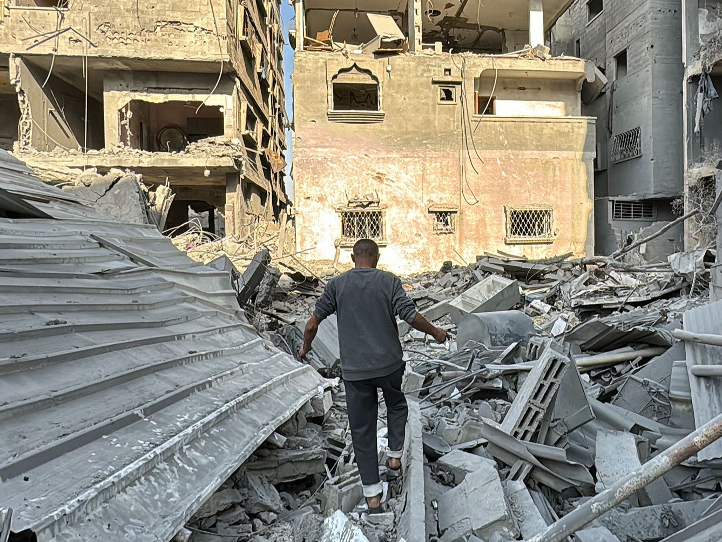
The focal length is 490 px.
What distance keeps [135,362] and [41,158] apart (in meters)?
14.6

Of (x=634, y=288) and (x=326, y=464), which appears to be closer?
(x=326, y=464)

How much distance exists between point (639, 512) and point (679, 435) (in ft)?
3.92

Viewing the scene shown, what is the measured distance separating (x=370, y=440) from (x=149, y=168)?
14.1 m

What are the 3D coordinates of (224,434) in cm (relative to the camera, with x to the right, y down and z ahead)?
(-70, 86, 268)

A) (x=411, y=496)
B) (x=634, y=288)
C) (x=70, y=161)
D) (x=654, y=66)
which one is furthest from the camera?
(x=654, y=66)

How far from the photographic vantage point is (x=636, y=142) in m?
19.3

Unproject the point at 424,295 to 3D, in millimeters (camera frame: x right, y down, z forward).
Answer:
(1449, 546, 10794)

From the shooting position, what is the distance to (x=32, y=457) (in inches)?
70.8

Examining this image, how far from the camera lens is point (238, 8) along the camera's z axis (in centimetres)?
1704

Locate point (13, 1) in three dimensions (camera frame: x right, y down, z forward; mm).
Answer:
(-10079, -7911, 15232)

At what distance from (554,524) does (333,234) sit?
12.7m

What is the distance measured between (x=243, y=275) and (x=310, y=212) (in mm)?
7471

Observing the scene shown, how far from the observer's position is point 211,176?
53.1 ft

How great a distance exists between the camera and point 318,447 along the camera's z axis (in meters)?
3.47

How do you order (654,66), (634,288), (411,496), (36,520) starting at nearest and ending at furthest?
1. (36,520)
2. (411,496)
3. (634,288)
4. (654,66)

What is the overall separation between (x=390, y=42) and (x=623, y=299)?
1107 centimetres

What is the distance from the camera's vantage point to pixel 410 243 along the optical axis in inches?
590

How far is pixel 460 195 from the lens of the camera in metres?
15.0

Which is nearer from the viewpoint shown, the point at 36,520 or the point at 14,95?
the point at 36,520

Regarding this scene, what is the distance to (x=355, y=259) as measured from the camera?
3454mm

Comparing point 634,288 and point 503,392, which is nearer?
point 503,392

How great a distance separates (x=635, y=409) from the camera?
4543 millimetres
